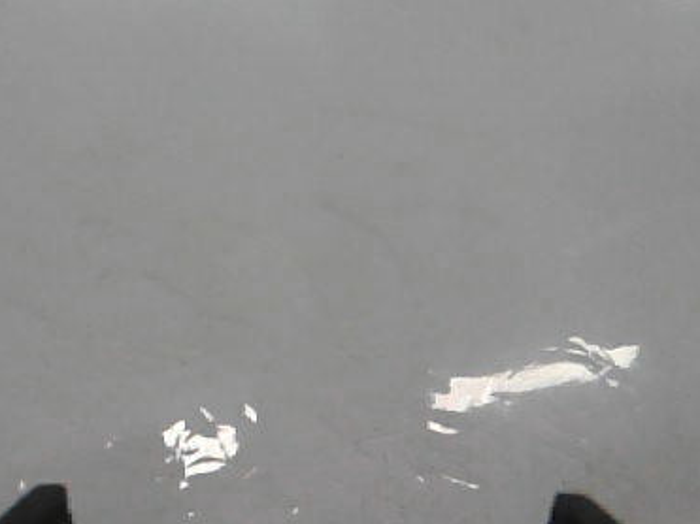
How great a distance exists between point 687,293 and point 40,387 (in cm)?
17.2

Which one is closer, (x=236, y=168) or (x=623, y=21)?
(x=236, y=168)

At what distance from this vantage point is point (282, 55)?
0.215m

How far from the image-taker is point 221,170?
205mm

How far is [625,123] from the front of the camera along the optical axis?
257mm

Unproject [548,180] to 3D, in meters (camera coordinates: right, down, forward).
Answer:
(0.051, -0.021, 0.243)

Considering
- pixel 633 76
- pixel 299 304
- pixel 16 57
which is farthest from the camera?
pixel 633 76

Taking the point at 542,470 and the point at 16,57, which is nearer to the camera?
the point at 16,57

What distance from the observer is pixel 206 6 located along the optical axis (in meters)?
0.208

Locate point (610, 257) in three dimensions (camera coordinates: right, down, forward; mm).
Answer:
(68, -1, 248)

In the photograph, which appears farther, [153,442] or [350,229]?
[350,229]

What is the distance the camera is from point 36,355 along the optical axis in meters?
0.183

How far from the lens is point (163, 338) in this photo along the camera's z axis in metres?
0.195

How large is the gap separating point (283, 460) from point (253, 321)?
0.032 metres

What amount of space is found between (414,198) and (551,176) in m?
0.041

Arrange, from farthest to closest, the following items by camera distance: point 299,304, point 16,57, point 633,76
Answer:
1. point 633,76
2. point 299,304
3. point 16,57

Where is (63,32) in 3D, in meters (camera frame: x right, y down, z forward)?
(-0.059, -0.047, 0.191)

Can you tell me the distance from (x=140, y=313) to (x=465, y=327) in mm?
81

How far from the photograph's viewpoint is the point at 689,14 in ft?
0.902

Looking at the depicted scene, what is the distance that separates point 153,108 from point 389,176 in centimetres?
5.9

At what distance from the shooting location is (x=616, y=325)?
246 millimetres

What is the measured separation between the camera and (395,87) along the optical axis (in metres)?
0.228

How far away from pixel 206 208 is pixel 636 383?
0.123m
